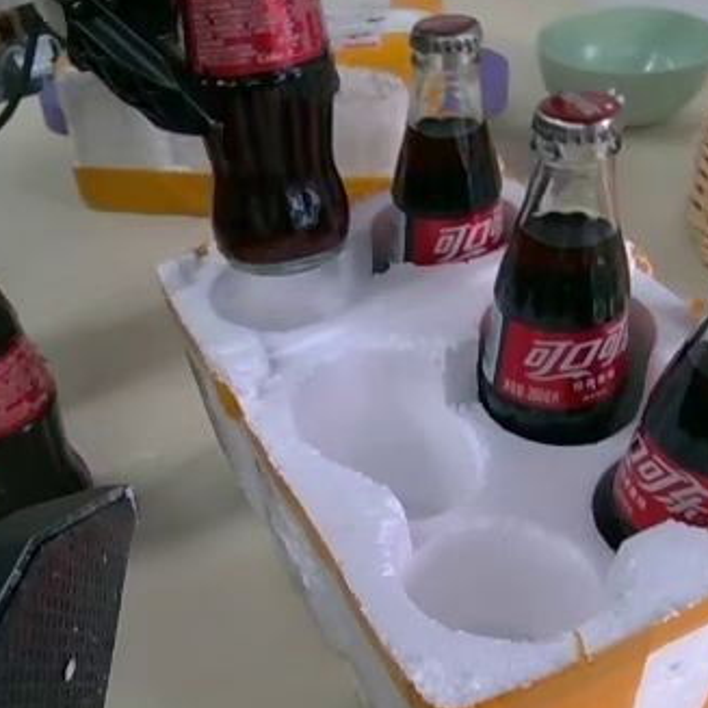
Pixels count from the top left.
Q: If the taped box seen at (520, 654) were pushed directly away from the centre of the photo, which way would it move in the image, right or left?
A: Right
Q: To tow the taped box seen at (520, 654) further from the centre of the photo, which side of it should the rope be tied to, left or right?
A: Right
